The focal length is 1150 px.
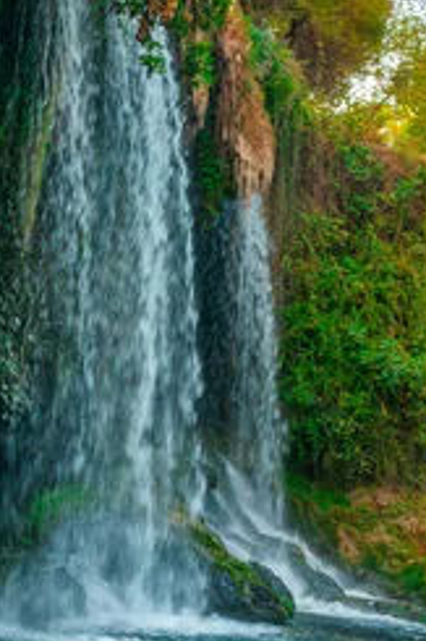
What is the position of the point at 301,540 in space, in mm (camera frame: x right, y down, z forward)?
(1123, 2798, 14681)

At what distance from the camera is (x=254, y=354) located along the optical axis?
15.7 m

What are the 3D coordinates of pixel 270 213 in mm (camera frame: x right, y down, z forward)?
(834, -1573, 17027)

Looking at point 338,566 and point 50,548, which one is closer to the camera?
point 50,548

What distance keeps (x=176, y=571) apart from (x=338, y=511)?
4887 millimetres

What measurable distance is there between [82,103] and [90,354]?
100 inches

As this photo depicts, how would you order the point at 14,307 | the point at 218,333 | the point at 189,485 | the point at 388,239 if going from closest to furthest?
the point at 14,307
the point at 189,485
the point at 218,333
the point at 388,239

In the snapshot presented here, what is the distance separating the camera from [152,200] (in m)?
12.5

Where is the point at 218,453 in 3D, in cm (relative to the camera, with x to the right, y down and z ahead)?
(6, 170, 1466)

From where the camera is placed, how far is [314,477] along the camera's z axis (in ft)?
51.9

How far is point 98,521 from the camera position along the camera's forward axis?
11.1m

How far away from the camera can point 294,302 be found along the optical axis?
55.6 ft

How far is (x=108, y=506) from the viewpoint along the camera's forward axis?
441 inches

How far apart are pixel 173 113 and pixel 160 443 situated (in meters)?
3.72

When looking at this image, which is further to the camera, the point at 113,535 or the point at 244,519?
the point at 244,519

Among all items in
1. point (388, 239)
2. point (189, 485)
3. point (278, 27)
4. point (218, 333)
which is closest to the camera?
point (189, 485)

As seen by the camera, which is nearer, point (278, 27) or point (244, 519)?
point (244, 519)

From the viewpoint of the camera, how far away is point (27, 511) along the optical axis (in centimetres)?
1114

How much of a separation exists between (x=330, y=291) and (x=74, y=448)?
6.70 meters

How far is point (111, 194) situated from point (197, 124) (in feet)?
8.62

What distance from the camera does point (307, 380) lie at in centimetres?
1615

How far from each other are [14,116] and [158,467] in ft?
13.4

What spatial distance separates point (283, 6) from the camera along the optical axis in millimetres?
25376
